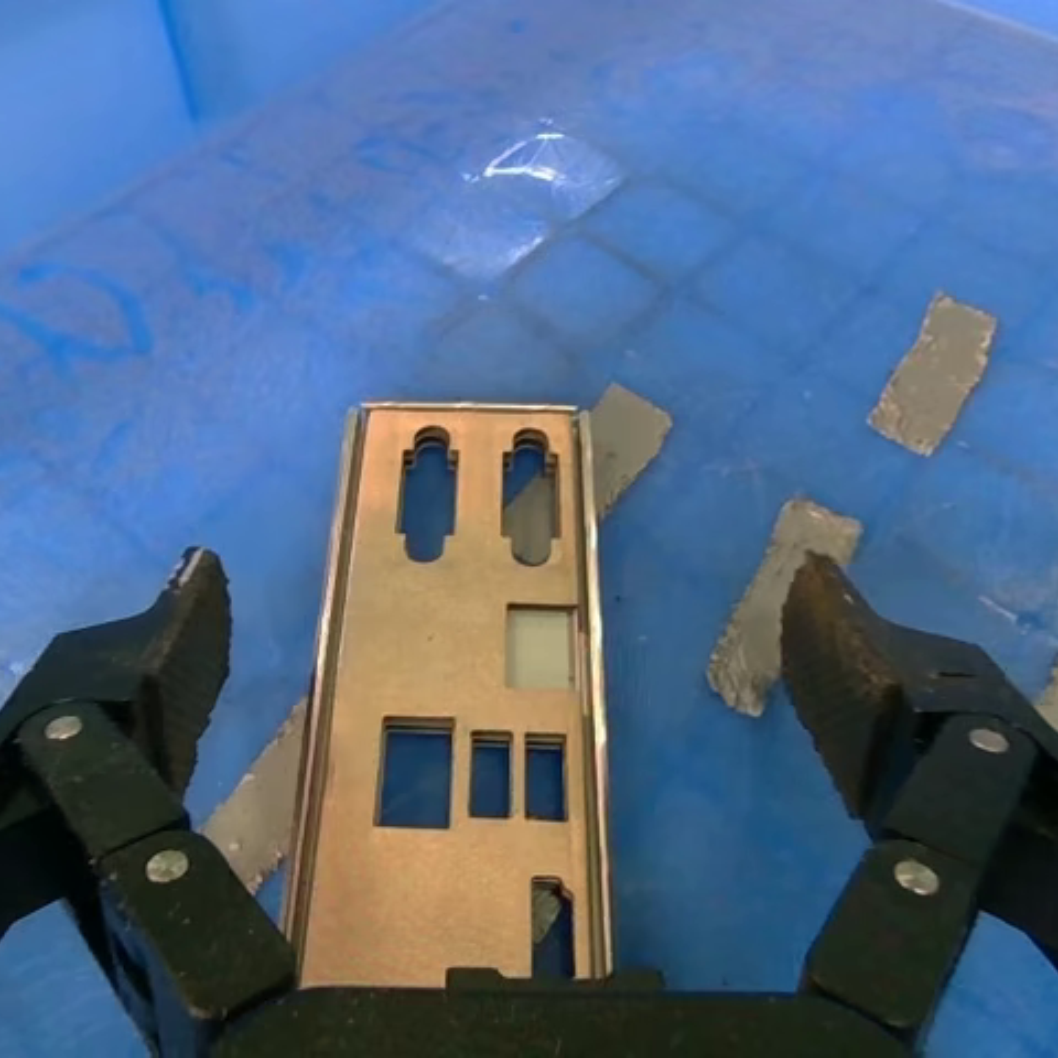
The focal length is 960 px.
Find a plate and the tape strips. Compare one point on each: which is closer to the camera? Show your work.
Plate: at (463, 704), depth ~ 15.8 cm
Tape strips: at (935, 371), depth ~ 20.3 cm
Comparison: 15.8 < 20.3
Closer to the camera: plate
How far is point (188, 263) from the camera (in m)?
0.229
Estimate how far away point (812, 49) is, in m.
0.273
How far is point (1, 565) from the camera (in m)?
0.185
